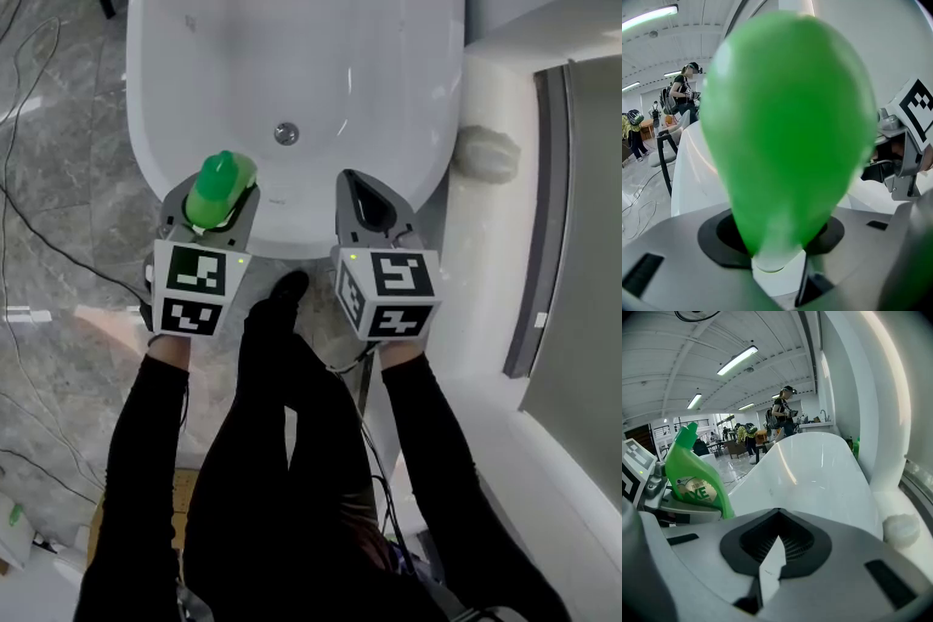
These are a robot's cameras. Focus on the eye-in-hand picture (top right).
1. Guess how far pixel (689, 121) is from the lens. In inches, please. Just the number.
26.8
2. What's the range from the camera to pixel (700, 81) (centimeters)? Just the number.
294.3
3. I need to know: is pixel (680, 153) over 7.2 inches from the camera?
Yes
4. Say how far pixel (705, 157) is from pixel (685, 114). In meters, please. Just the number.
0.478
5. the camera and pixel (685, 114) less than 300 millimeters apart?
No
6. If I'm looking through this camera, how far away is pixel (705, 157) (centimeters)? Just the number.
69.5
